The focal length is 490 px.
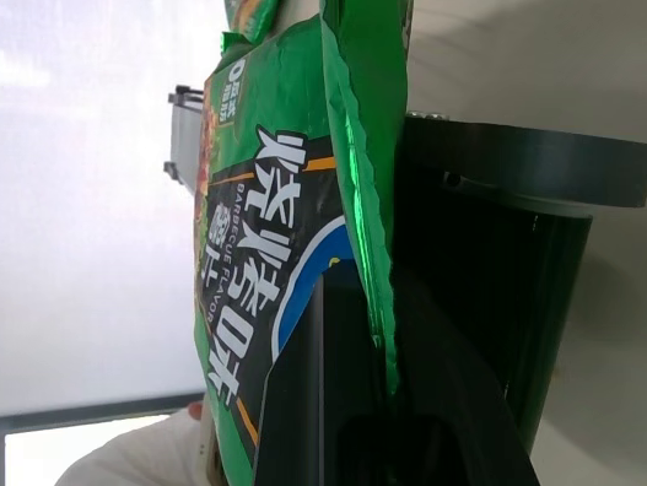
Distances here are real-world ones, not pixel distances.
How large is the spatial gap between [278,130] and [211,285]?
2.47 inches

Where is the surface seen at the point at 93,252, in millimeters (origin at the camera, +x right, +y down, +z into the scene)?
(-406, 16, 844)

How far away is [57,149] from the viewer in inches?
29.92

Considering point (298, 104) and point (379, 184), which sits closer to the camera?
point (379, 184)

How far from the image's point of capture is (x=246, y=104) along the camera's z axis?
0.149 meters

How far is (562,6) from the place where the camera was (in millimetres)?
169

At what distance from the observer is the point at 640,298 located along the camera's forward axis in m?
0.144

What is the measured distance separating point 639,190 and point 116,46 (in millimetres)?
797

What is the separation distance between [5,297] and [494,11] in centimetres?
91.2

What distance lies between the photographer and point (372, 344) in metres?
0.068

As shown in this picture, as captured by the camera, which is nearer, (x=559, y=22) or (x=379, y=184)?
(x=379, y=184)

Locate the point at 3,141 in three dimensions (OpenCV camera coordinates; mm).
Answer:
(-501, -158, 733)

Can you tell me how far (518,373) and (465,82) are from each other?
0.500 ft

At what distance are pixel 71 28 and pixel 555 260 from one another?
80.4cm

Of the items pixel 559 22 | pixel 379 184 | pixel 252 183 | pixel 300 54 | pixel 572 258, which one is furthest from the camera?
pixel 559 22

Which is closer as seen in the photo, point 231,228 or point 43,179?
point 231,228

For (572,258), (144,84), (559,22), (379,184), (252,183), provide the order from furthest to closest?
(144,84), (559,22), (252,183), (572,258), (379,184)

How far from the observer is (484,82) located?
0.672 feet

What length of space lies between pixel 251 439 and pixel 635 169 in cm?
10.6

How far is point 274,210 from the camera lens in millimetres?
129

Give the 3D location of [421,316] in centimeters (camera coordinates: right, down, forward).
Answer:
(1.5, 1.1, 7.3)

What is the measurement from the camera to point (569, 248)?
97mm

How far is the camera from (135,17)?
0.719m
